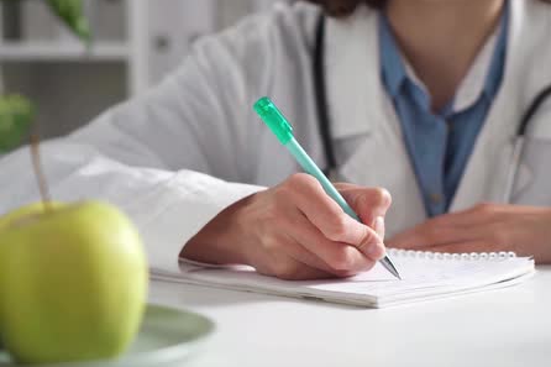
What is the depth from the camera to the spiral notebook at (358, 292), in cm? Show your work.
Opposite edges: (151, 277), (534, 260)
Physical size parallel to the image plane ≈ 32.9 cm
Size in the image = sqrt((534 - 151)^2 + (277 - 260)^2) = 383 px
Focal length ≈ 1020 px
Distance from the camera = focal length * physical size / size in the image = 1020 * 32.9 / 383 = 87.6 cm
